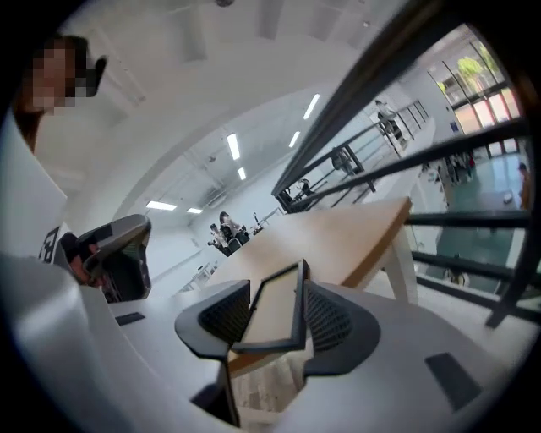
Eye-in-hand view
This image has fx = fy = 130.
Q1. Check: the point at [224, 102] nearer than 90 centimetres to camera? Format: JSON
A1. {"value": false}

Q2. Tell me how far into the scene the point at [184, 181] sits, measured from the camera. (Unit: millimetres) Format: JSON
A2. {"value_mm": 3549}

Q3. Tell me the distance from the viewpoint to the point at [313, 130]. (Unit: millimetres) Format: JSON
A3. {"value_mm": 372}

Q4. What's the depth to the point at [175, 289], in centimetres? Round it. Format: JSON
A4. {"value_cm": 300}

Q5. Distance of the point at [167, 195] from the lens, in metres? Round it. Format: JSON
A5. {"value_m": 3.39}

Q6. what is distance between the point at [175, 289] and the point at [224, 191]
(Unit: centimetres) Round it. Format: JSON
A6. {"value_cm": 448}

